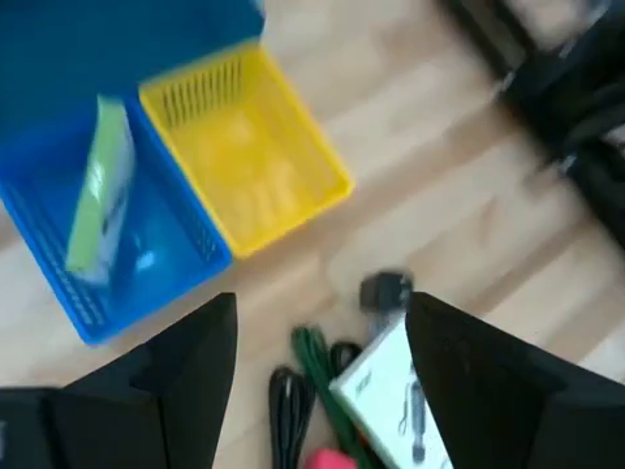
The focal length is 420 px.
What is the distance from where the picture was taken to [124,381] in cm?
6.1

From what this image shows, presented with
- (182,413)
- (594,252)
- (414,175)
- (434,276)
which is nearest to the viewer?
(182,413)

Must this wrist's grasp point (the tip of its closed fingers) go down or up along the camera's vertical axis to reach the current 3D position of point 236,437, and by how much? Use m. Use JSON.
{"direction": "down", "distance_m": 0.139}

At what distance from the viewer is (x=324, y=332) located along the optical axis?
1.207ft

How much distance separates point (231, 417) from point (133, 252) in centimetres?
15.6

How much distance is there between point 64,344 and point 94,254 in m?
0.107

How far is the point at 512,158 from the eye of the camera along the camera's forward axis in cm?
48.0

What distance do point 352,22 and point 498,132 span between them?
0.671 feet

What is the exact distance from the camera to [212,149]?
385mm

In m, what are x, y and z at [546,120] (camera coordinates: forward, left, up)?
(0.479, -0.257, 0.126)

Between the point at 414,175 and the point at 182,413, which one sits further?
the point at 414,175

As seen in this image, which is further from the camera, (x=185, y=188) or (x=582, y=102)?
(x=582, y=102)

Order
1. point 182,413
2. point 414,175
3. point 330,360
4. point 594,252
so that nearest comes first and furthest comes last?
point 182,413 < point 330,360 < point 414,175 < point 594,252

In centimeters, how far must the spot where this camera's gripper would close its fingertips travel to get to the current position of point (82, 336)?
22.1

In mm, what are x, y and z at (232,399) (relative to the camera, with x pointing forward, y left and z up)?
(333, 64, -132)

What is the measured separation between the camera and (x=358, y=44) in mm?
469

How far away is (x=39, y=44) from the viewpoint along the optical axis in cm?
37.1

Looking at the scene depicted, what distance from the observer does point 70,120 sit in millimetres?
299

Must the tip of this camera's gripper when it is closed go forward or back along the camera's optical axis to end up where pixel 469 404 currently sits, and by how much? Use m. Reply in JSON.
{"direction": "back", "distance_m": 0.032}

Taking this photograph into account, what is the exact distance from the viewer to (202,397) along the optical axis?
0.076 m

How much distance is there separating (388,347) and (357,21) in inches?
14.13

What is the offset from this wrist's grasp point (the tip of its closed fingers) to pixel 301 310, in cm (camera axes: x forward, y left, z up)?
(25.8, 1.4, -4.6)

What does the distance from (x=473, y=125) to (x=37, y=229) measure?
436 millimetres

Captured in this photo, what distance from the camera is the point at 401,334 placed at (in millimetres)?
340

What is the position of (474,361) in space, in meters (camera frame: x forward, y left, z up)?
(0.076, -0.029, -0.022)

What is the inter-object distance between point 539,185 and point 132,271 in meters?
0.432

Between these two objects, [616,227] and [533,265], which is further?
[616,227]
